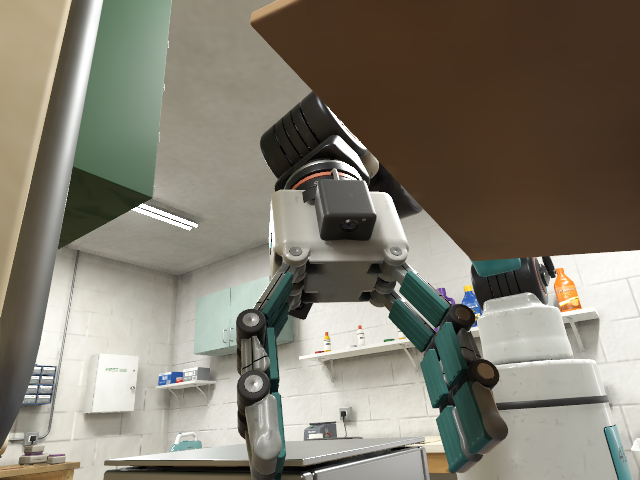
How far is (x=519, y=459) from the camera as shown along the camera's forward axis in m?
0.696

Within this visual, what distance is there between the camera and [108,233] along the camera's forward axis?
11.567 ft

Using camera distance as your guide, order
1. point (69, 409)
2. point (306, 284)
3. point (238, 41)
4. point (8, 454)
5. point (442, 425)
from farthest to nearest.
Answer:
point (69, 409) → point (8, 454) → point (238, 41) → point (306, 284) → point (442, 425)

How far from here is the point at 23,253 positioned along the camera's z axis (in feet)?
0.378

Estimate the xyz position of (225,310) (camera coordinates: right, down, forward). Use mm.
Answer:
(-795, 593, 3601)

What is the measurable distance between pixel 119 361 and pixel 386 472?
154.43 inches

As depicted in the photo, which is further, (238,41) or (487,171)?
(238,41)

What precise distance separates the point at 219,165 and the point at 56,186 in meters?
2.677

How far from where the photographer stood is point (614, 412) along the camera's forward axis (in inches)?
83.49

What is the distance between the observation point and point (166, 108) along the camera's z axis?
219.3 centimetres

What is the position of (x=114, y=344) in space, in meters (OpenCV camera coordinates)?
(-1.845, 0.938, 3.840)

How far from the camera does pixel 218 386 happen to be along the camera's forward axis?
3.793m

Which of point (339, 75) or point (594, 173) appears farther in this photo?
point (594, 173)

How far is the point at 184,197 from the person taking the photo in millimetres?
3054

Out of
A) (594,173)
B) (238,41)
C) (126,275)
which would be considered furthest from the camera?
(126,275)

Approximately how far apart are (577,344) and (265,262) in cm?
247.7

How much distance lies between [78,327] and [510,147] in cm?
414.7

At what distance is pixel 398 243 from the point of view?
266 mm

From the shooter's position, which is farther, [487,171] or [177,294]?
[177,294]

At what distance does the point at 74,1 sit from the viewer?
0.496ft

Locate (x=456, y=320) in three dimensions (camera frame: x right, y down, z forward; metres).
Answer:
(0.074, 0.044, 0.231)

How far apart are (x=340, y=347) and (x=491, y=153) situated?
311.8 centimetres

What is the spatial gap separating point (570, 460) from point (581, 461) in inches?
0.68
